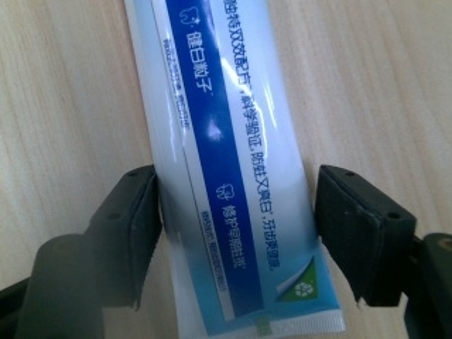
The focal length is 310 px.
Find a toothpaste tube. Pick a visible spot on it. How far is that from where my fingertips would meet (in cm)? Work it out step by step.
Where the fingertips would meet: at (234, 187), depth ≈ 11.2 cm
Toothpaste tube: at (253, 286), depth ≈ 8.7 cm
Ahead = object depth - fingertip depth = 8.7 - 11.2 = -2.5 cm
Right of the fingertips ≈ 0.3 cm
Down from the fingertips ≈ 2.7 cm
Total distance = sqrt(ahead^2 + right^2 + down^2) = sqrt((-2.5)^2 + 0.3^2 + 2.7^2) = 3.7 cm
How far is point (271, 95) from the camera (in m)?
0.074
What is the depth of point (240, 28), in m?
0.070
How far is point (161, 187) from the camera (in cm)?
8.3
